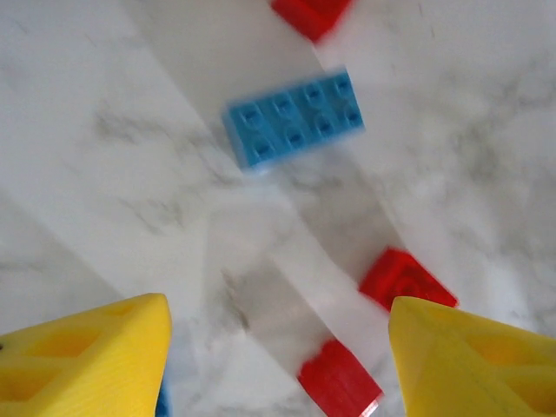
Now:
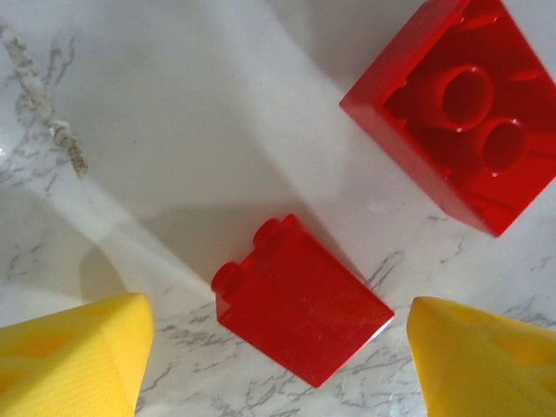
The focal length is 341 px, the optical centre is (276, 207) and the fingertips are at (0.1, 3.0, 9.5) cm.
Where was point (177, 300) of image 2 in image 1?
[278, 388]
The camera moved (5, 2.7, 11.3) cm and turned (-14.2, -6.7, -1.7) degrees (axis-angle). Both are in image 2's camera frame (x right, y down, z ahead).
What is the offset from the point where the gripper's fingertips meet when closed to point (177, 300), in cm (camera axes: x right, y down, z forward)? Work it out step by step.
Match in image 1: (278, 388)
Lens distortion: small
Without the rotation = (278, 388) rotated by (14.2, 6.7, 1.7) degrees = (313, 292)
Shift in x = 313 - 177 = 136 px
Pixels from centre = 313 - 276 = 37 px
Depth = (focal length · move right - pixels from centre · move ahead) / shift = (341 · 5 - 37 · 11.3) / 136 = (1705 - 418.1) / 136 = 1286.9 / 136 = 9.5 cm
Right of the camera = (x - centre x) · depth / focal length = (177 - 276) · 9.5 / 341 = -2.8 cm
Down from the camera = (y - centre y) · depth / focal length = (300 - 207) · 9.5 / 341 = 2.6 cm
Offset = (right, down, depth) - fingertips = (-2.8, 2.6, 9.5) - (0.1, 3.0, 9.5) = (-2.9, -0.4, 0.0) cm
If I closed now, would that point be between the fingertips? maybe
